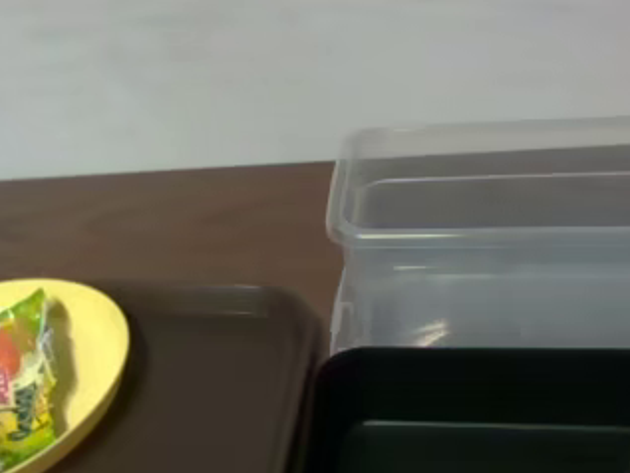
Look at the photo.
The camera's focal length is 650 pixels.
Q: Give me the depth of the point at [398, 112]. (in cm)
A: 59.5
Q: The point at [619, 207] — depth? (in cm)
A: 39.6
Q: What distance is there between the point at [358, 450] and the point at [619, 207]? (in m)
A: 0.221
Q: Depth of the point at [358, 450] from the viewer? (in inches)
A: 12.1
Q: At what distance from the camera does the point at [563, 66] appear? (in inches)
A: 22.4
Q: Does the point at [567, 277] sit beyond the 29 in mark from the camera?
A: Nope
